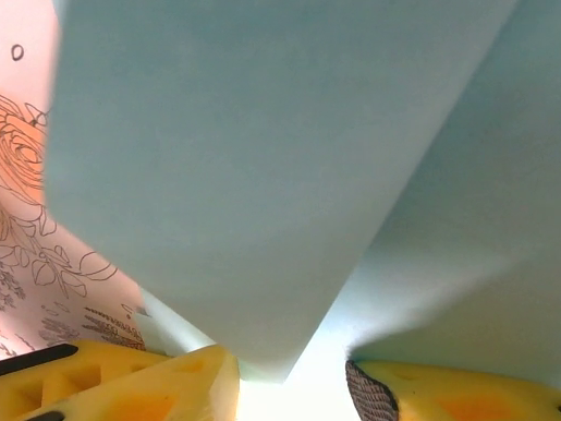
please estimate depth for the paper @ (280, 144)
6.2 centimeters.
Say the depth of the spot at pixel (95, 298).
12.4 centimeters.
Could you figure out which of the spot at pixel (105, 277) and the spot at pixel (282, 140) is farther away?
The spot at pixel (105, 277).
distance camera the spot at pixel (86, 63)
7.0 centimeters.
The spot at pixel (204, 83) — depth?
6.2 centimeters.
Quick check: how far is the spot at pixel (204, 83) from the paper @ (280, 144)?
1.4 centimeters.
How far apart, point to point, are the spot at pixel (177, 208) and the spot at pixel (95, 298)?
6.0 centimeters.
